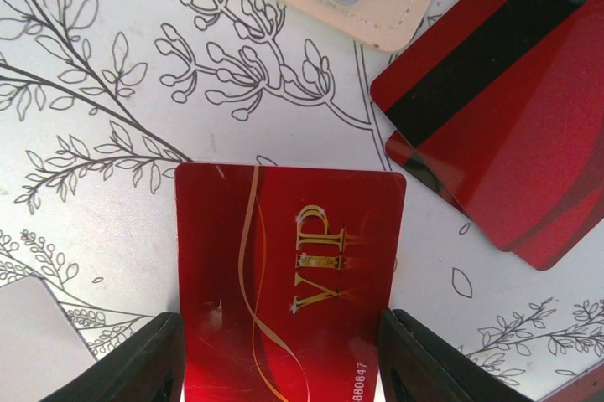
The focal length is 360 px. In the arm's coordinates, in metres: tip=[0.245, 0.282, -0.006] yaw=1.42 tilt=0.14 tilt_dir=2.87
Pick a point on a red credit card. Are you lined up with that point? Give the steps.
Red credit card: at (507, 108)
Going straight down, the gripper lands at: (285, 332)
Gap right in the image ≈ 0.048 m
Gap up in the image ≈ 0.056 m
Image right, in the arm's axes = (cos(yaw), sin(yaw)) = (cos(1.42), sin(1.42)) = (0.150, 0.989)
Image up, in the arm's axes = (-sin(yaw), cos(yaw)) = (-0.989, 0.150)
Move = gap right * image right + gap up * image up = 0.048 * (0.150, 0.989) + 0.056 * (-0.989, 0.150) = (-0.048, 0.056) m
New position = tip + move = (0.245, 0.282) + (-0.048, 0.056) = (0.197, 0.338) m
Length of the move = sqrt((-0.048)^2 + 0.056^2) = 0.074 m
Lined up (within 0.02 m)? 0.074 >= 0.02, so no
